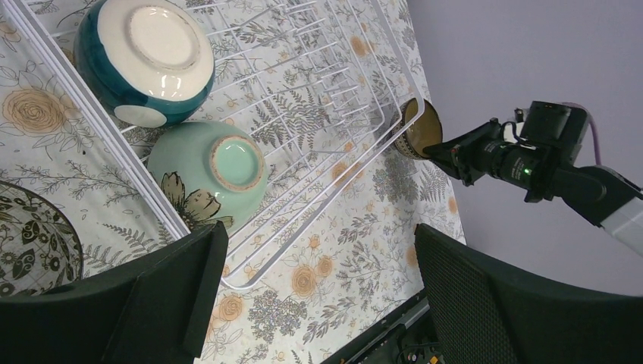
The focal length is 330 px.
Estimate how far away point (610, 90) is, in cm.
60.5
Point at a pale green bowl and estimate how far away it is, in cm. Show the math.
Pixel: (208, 178)
Opposite edges: (156, 144), (262, 198)
Size in pixels = √((262 - 156)² + (198 - 144)²) = 119 px
Real size ≈ 10.9 cm
Distance = focal length × real size / size in pixels = 330 × 10.9 / 119 = 30.2 cm
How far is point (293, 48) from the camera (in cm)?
49.2
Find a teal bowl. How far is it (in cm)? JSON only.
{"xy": [144, 61], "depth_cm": 25.1}
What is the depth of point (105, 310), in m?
0.067
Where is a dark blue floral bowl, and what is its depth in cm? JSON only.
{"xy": [30, 243], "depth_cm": 22.8}
